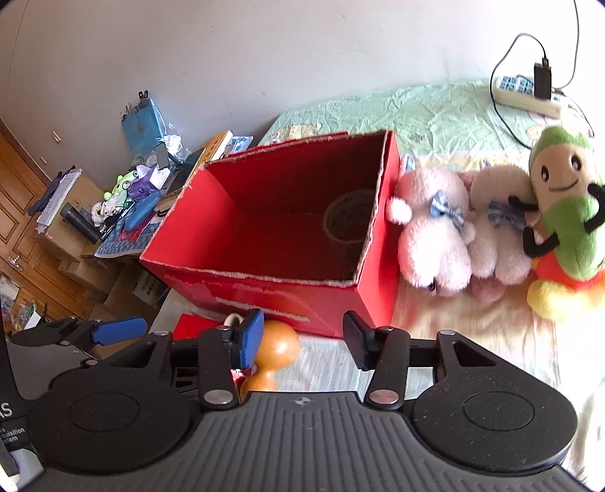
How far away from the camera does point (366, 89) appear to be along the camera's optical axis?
543 millimetres

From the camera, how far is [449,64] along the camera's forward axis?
42.9cm

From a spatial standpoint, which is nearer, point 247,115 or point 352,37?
point 352,37

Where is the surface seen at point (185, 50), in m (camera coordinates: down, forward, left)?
(-0.497, 0.541, 0.302)

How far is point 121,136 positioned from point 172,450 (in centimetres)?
113.9

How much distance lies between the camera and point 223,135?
2.068 ft

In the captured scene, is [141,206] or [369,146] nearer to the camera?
[369,146]

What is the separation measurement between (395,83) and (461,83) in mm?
144

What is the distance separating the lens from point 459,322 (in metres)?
0.22

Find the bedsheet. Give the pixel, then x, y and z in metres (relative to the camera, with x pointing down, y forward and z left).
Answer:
(415, 114), at (-0.233, 0.433, -0.198)

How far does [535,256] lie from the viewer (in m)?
0.15

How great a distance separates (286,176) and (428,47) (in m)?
0.42

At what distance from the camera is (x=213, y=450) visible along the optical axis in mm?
39

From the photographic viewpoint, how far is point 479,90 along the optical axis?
40.8cm

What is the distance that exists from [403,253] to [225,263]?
0.27m

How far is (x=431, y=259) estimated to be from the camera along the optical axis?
0.18 meters

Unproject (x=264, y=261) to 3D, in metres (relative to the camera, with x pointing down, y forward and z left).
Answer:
(0.020, 0.357, 0.051)

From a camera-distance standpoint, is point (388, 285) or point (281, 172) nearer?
point (388, 285)
